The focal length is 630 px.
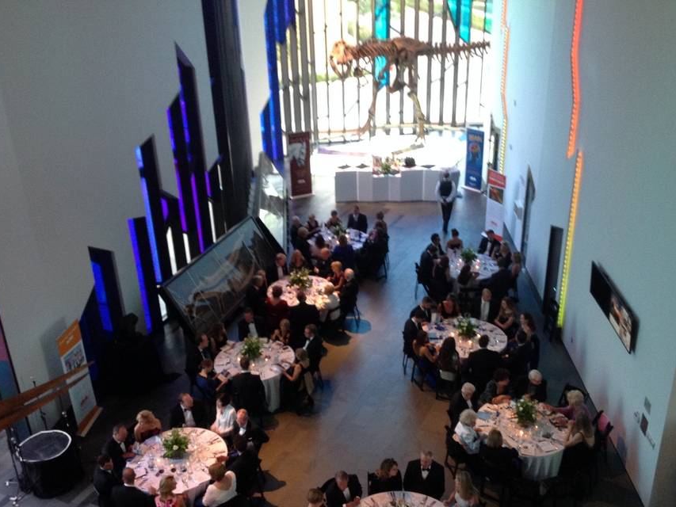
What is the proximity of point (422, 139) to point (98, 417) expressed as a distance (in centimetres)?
1426

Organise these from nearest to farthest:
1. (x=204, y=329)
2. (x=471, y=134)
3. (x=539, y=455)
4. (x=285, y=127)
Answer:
(x=539, y=455) < (x=204, y=329) < (x=471, y=134) < (x=285, y=127)

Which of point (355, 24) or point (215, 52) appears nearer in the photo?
point (215, 52)

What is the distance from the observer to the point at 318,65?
2084 centimetres

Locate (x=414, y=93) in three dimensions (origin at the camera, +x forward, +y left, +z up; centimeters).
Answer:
(1923, -234, 489)

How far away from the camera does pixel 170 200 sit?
1075cm

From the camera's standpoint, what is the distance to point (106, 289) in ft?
30.4

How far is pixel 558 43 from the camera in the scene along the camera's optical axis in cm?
1002

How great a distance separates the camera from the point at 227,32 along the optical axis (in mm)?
12063

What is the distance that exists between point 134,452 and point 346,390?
3.13 metres

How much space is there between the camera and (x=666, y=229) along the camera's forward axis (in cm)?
599

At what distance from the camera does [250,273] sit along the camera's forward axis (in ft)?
37.7

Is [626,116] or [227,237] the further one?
[227,237]

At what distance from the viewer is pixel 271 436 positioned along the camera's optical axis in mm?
8138

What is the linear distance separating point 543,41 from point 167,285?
24.9ft

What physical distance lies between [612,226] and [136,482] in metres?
6.04

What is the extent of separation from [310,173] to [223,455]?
11069 millimetres

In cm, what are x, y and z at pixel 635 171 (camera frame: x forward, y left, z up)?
(679, -321, 89)

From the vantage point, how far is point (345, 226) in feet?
48.4

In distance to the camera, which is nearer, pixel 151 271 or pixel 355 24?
pixel 151 271

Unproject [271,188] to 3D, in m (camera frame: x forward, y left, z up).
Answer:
(14.43, 1.52, 1.49)

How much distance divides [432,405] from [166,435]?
3542 mm

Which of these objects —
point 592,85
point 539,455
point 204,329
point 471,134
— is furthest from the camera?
point 471,134
